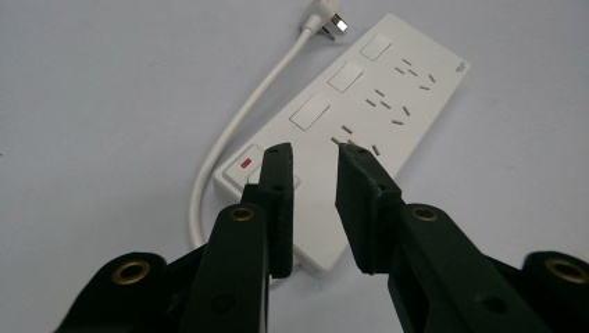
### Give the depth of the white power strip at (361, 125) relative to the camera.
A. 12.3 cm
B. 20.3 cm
B. 20.3 cm

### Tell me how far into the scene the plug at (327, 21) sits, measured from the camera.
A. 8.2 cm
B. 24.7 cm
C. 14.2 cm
B. 24.7 cm

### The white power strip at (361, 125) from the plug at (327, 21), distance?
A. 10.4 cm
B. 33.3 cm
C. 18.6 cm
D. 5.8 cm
A. 10.4 cm

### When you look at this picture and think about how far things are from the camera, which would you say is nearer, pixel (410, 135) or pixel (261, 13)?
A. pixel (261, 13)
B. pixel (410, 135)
B. pixel (410, 135)

